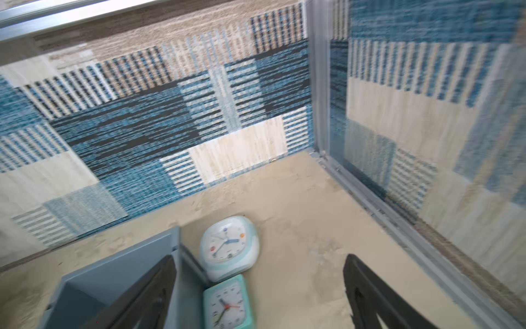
tool-frame up/down offset to the grey bin at <90, 288>: 6.6 inches down
